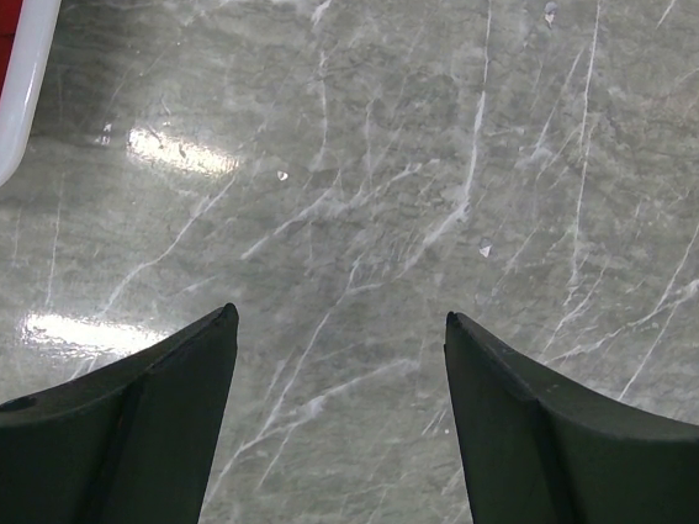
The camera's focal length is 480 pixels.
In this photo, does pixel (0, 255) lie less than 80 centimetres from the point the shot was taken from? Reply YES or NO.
YES.
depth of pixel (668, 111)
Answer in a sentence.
Pixel (668, 111) sits about 42.5 centimetres away.
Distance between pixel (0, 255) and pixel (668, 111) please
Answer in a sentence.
I'd say 54.3 centimetres.
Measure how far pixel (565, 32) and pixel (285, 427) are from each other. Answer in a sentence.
It comes to 39.2 centimetres.
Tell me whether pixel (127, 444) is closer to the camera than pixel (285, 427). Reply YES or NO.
YES.
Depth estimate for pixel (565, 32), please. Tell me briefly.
39.0 centimetres.
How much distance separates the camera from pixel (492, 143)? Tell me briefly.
38.8 centimetres, roughly.
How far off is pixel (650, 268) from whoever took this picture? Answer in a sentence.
It's roughly 44.5 centimetres from the lens.
